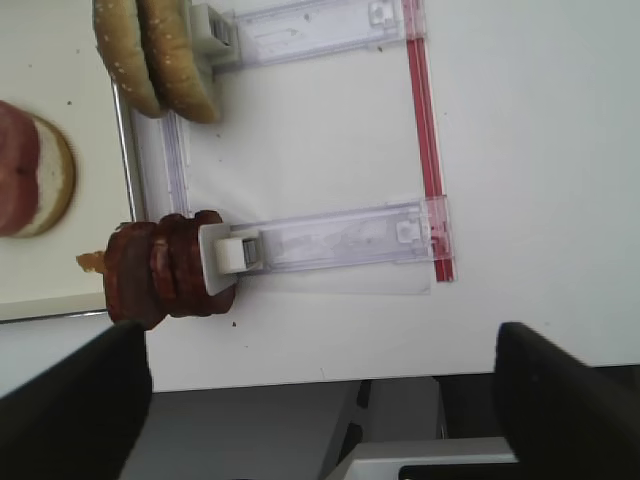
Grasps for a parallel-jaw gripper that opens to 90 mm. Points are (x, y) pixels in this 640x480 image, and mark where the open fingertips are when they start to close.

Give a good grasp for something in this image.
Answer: [[126, 328], [159, 200]]

